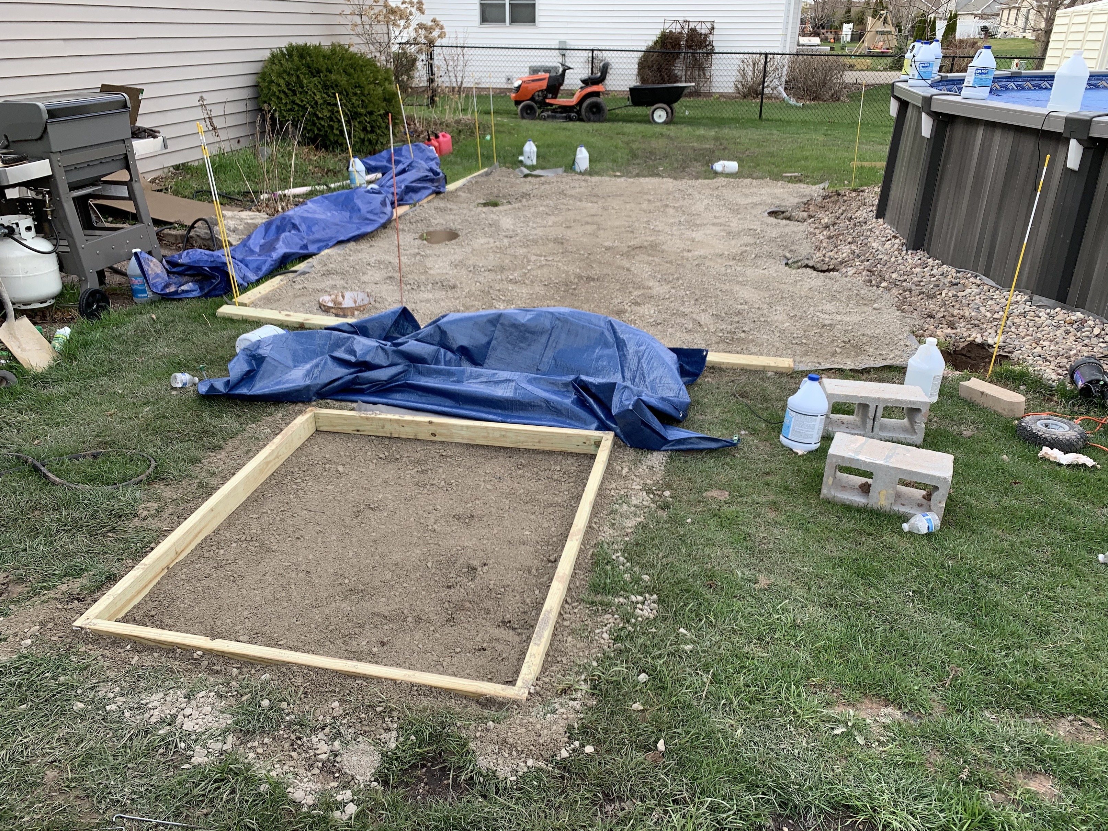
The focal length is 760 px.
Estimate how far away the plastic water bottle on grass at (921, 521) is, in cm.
327.3
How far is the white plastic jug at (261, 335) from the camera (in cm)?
487.1
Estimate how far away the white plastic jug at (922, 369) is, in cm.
430.1
